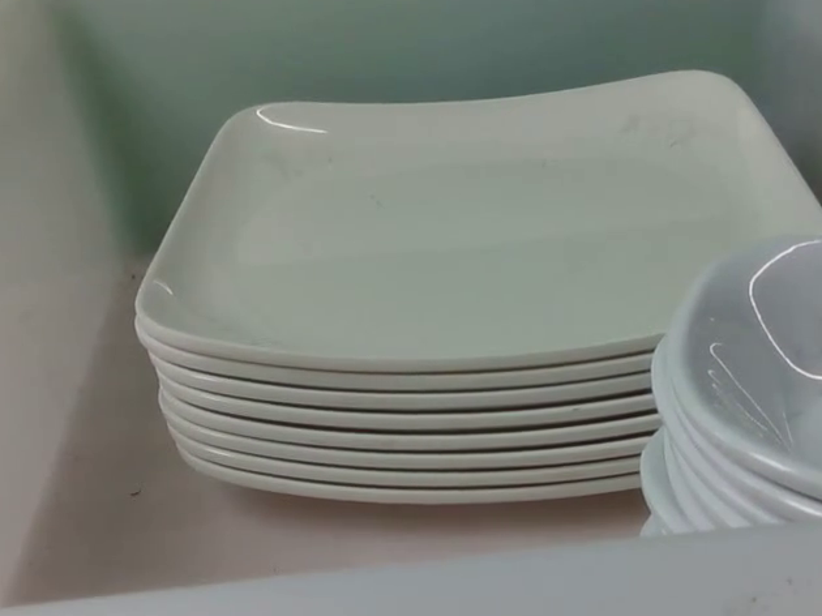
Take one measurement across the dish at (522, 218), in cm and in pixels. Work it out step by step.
True size ≈ 23.7 cm
Edges: (155, 255), (816, 203)
Apparent size = √((816 - 155)² + (255 - 203)²) = 663 px
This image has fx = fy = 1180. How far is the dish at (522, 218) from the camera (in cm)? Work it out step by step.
Distance = focal length · true size / apparent size = 1180 · 23.7 / 663 = 42.2 cm
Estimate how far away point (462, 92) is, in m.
0.576
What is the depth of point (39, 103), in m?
0.500
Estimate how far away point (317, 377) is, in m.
0.358
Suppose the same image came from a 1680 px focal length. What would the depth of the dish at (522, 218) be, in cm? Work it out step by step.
Distance = focal length · true size / apparent size = 1680 · 23.7 / 663 = 60.1 cm
